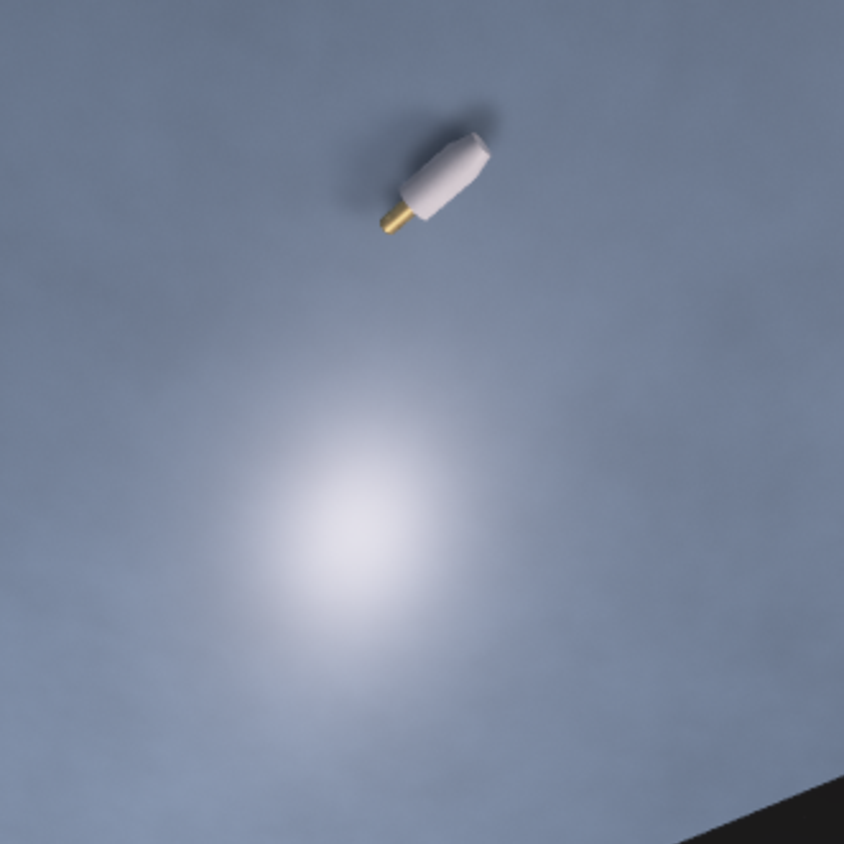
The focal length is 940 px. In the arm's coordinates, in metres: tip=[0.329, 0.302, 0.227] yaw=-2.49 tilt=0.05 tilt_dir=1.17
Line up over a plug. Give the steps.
Plug: pixel (437, 182)
Going straight down, the gripper lands at: (487, 195)
Offset right in the image ≈ -0.013 m
Offset up in the image ≈ 0.006 m
Image right, in the arm's axes = (cos(yaw), sin(yaw)) = (cos(-2.49), sin(-2.49)) = (-0.795, -0.606)
Image up, in the arm's axes = (-sin(yaw), cos(yaw)) = (0.606, -0.795)
Move = offset right × image right + offset up × image up = -0.013 × (-0.795, -0.606) + 0.006 × (0.606, -0.795) = (0.014, 0.003) m
Goal = tip + move = (0.329, 0.302) + (0.014, 0.003) = (0.343, 0.305) m
Length of the move = √(0.014² + 0.003²) = 0.014 m
Lined up before moving (within 0.02 m)? 0.014 < 0.02, so yes
